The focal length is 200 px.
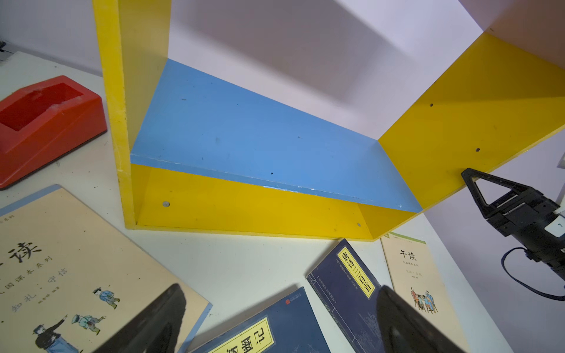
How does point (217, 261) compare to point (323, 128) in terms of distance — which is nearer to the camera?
point (217, 261)

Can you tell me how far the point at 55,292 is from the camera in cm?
21.2

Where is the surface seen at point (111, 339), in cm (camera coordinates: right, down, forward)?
(-5.3, 4.7, 6.3)

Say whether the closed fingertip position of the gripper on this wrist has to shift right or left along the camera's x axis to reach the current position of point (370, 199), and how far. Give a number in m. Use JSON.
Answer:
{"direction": "right", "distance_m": 0.151}

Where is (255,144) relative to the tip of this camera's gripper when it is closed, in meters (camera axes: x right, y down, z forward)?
(-0.035, -0.098, 0.181)

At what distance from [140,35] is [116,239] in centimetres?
23.5

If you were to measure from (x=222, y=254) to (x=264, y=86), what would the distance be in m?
0.405

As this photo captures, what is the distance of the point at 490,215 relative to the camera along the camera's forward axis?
1.042 ft

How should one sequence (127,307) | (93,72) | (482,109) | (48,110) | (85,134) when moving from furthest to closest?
(93,72)
(482,109)
(85,134)
(48,110)
(127,307)

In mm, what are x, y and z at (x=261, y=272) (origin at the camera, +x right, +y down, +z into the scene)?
(-31, 142, 325)

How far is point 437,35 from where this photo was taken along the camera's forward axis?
1.666 feet

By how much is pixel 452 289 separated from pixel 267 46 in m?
0.758

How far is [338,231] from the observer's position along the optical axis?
1.478 feet

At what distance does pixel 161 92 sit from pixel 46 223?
0.204m

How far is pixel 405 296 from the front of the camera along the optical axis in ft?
1.440

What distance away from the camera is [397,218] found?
455 mm

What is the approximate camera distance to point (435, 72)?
58.6cm

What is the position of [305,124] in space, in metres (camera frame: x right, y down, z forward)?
(0.049, -0.101, 0.384)

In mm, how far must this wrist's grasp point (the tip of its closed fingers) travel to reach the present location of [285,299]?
246

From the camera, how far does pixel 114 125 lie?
0.162 m

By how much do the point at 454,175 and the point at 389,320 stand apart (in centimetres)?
40.7

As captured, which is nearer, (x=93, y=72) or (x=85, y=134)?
(x=85, y=134)

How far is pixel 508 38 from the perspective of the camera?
314mm

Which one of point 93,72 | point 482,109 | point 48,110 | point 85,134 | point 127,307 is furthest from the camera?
point 93,72

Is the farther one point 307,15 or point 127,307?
point 307,15

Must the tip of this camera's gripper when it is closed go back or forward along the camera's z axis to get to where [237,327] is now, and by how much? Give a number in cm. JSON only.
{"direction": "forward", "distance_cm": 16.6}

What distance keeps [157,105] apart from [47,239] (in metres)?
0.196
